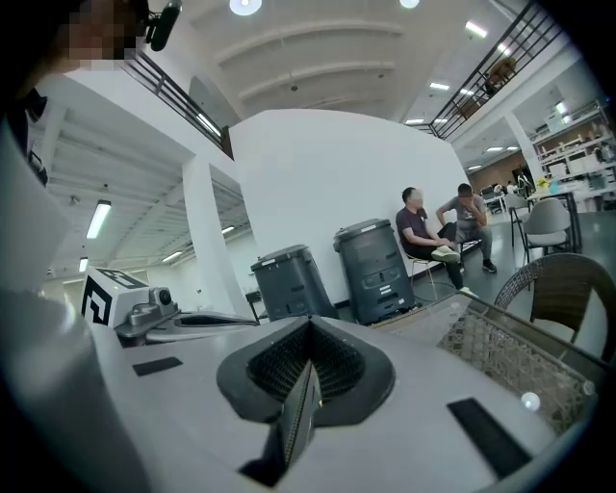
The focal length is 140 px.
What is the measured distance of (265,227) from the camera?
2.06 meters

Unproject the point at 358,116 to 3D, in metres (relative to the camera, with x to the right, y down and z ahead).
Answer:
(0.825, -2.177, 1.898)

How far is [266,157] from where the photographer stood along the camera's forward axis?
2.04 metres

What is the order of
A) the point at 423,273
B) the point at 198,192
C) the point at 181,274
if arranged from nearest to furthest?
the point at 198,192 < the point at 423,273 < the point at 181,274

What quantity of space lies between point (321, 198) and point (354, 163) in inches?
29.11

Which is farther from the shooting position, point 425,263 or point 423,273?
point 423,273

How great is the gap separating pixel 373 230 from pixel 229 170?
211.4cm

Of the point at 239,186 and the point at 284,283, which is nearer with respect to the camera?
the point at 284,283

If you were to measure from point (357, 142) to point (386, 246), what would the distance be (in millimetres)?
1756

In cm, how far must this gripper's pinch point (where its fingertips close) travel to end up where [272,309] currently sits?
131.3

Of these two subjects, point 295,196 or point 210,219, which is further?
point 295,196

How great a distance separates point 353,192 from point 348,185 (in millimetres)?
119

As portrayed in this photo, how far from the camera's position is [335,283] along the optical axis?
1.97 m

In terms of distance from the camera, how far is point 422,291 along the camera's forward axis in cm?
153.3

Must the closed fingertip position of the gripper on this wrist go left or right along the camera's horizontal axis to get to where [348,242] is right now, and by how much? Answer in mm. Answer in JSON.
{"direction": "right", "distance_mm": 356}

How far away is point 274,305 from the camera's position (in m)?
1.25

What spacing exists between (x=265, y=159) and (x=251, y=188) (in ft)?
1.67

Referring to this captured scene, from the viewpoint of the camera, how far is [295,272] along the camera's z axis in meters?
1.24

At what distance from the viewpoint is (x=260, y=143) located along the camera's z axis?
204.5 cm

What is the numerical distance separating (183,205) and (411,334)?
3.35 m

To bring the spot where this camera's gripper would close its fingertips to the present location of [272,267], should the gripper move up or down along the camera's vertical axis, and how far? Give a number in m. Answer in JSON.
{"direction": "down", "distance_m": 0.139}

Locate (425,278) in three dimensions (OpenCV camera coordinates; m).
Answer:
(1.690, 0.487, 1.754)

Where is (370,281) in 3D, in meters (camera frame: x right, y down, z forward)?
(0.532, 0.320, 1.203)

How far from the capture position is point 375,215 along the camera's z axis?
190.1cm

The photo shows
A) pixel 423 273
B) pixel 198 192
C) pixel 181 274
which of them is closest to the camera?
pixel 198 192

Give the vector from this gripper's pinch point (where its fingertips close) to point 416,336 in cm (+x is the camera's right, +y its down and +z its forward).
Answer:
(33.4, 22.7, 23.5)

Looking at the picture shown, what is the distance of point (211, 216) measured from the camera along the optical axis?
49.39 inches
